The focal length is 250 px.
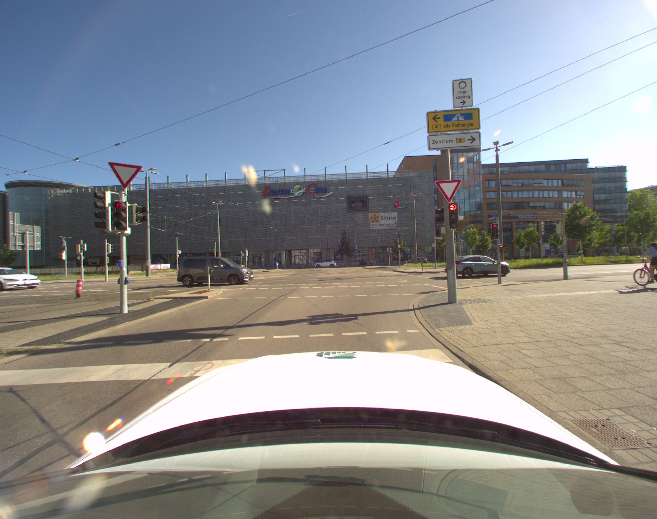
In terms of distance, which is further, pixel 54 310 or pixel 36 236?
pixel 36 236

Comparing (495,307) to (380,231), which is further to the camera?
(380,231)

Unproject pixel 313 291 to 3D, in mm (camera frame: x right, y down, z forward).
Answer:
(-931, 1552, 11674)

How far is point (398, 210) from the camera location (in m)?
74.5

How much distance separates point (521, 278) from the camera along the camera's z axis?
49.6 feet

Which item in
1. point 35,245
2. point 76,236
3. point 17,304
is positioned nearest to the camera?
point 17,304

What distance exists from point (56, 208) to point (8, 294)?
82505 mm

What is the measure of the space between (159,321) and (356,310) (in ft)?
16.9

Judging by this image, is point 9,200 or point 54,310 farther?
point 9,200

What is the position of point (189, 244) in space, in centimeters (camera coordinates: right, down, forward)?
(-3790, -353, 6514)

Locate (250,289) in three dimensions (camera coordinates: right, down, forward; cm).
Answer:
(-430, 160, 1283)

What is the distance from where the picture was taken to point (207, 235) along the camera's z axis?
64.9 metres

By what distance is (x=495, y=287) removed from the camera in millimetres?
11068

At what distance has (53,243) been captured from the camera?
66.9m

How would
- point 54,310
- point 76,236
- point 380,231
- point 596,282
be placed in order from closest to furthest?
point 54,310
point 596,282
point 380,231
point 76,236

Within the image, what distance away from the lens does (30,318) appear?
6.56m

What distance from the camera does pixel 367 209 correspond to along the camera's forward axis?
6204cm

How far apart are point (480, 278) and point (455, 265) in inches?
66.8

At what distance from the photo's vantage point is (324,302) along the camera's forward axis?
8.83 meters

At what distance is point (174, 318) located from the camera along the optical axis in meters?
6.43

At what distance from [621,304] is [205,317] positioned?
422 inches

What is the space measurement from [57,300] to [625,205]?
117337 millimetres

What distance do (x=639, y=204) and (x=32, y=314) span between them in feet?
410
